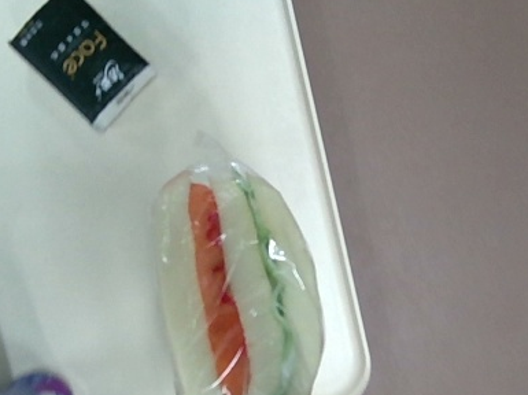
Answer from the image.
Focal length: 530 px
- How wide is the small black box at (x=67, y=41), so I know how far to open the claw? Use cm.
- Roughly 5.1 cm
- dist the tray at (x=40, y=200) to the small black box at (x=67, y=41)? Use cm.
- Roughly 10.7 cm
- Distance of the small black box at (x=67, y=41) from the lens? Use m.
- Roughly 0.325 m
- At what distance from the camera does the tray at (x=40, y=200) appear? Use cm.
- Roughly 36.1 cm
